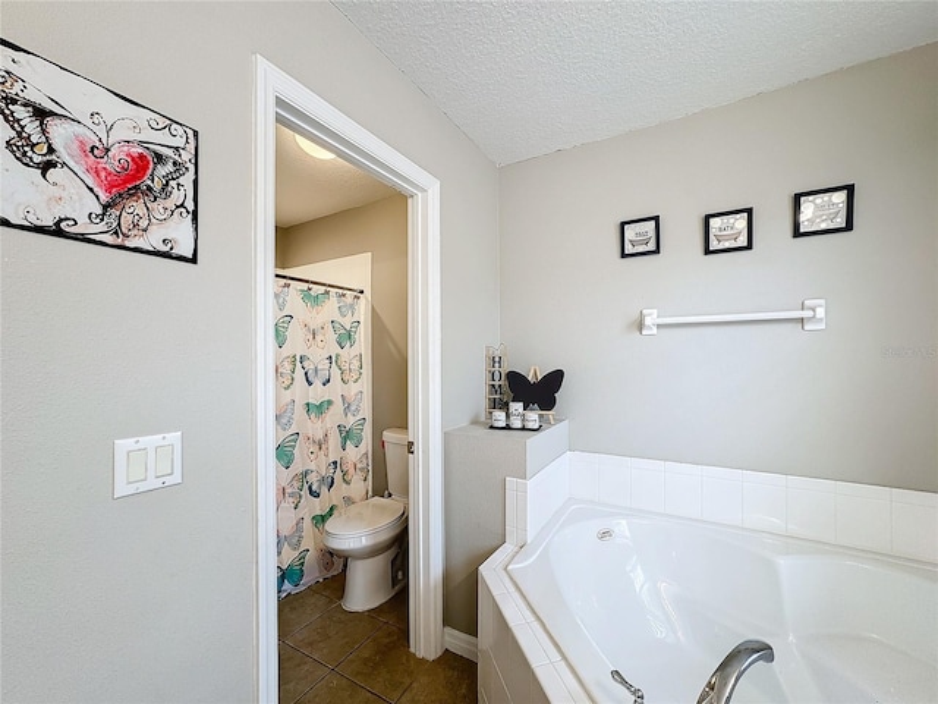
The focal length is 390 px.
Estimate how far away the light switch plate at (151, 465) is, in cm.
79.1
